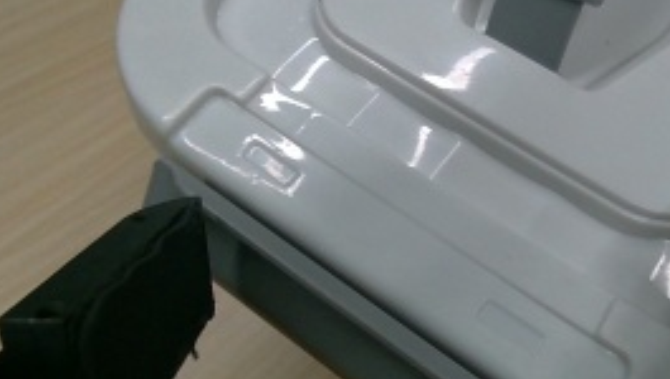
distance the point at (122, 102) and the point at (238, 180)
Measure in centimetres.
21.1 centimetres
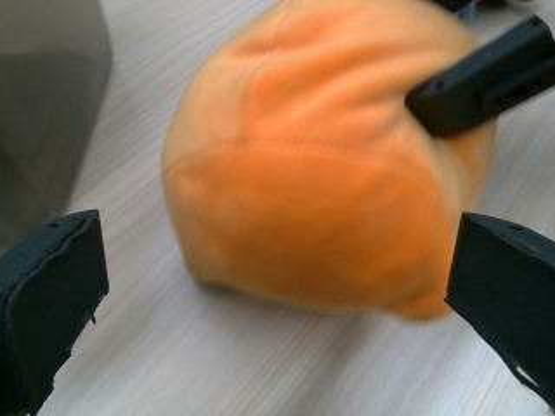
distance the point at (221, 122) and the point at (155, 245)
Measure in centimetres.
10.7 centimetres
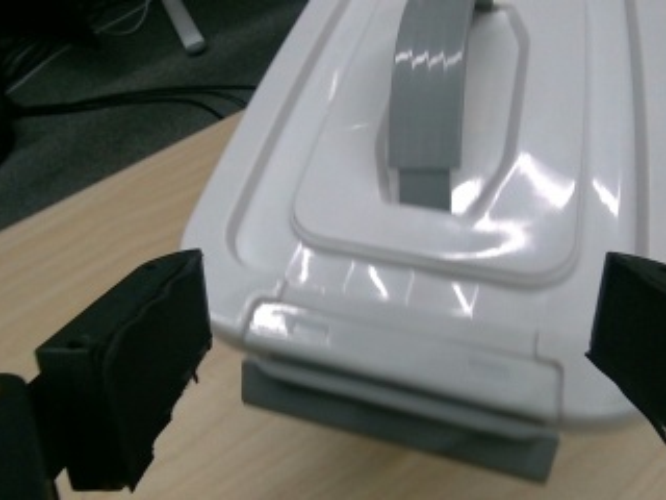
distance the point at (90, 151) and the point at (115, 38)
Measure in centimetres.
56.6 centimetres
